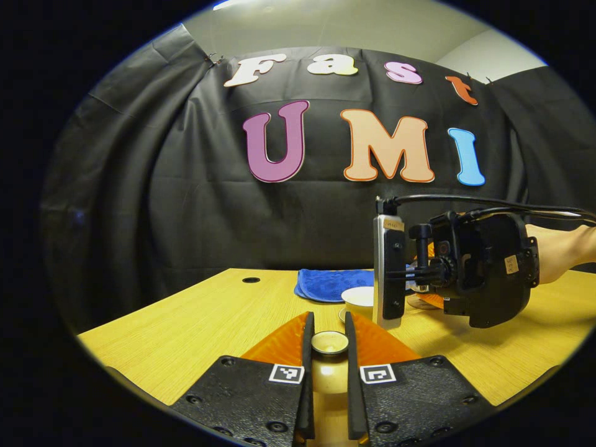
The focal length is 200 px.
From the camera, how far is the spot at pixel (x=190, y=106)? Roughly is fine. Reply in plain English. 66 cm.
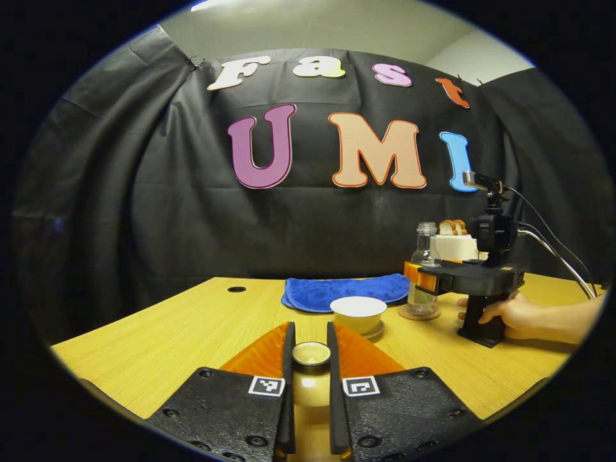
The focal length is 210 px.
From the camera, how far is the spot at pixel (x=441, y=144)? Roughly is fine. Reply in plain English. 64 cm.
